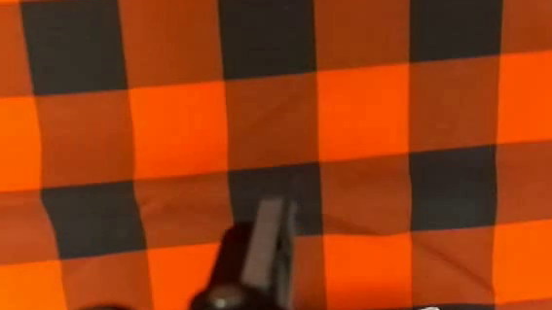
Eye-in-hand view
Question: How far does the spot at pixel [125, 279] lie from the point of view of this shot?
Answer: 0.335m

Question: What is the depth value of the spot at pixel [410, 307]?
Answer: 0.336m

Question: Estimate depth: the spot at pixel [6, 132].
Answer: 0.317m

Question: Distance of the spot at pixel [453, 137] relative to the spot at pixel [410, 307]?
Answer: 0.086m

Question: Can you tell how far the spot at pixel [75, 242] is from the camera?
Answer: 0.330m

